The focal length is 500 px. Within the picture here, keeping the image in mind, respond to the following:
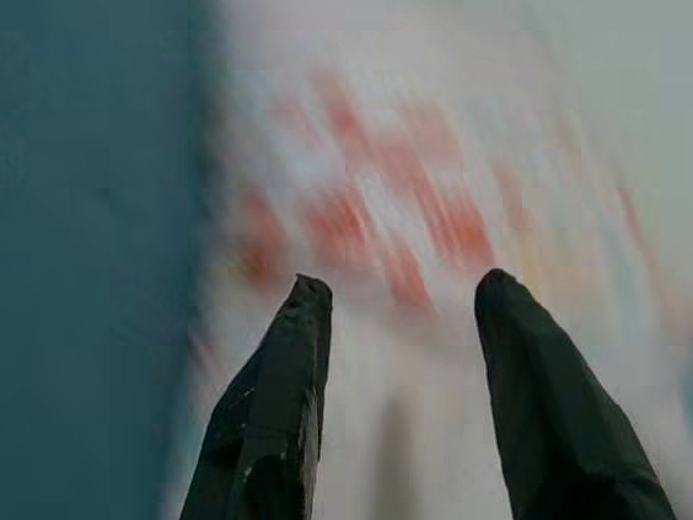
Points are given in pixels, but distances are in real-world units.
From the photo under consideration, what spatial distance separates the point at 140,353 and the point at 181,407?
0.113 ft

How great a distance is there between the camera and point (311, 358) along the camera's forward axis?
3.05 inches

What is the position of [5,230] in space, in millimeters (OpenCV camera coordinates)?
(-126, -11, 184)

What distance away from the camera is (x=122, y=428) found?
0.202m

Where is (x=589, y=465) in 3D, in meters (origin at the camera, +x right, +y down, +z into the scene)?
(0.030, 0.025, 0.062)

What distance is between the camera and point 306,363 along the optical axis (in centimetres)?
7.6

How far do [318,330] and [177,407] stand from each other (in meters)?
0.181

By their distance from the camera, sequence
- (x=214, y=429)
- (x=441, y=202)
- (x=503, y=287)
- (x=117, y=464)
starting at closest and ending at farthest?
(x=214, y=429) → (x=503, y=287) → (x=117, y=464) → (x=441, y=202)

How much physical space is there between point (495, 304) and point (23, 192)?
0.193 meters

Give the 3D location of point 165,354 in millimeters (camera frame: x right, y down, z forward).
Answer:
(-88, 46, 244)

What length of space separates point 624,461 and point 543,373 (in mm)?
15

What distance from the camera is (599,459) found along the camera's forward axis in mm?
63

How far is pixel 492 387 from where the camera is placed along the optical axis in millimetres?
93

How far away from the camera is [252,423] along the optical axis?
0.067 m

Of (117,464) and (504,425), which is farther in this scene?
(117,464)

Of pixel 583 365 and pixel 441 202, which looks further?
pixel 441 202

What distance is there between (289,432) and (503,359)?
40 mm

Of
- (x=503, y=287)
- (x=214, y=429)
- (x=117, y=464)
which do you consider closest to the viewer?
(x=214, y=429)

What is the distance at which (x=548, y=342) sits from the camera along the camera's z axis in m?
0.080

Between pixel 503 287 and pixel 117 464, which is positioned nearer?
pixel 503 287

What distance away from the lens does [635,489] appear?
0.060m

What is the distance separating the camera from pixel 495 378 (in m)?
0.090

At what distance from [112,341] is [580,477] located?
199 millimetres
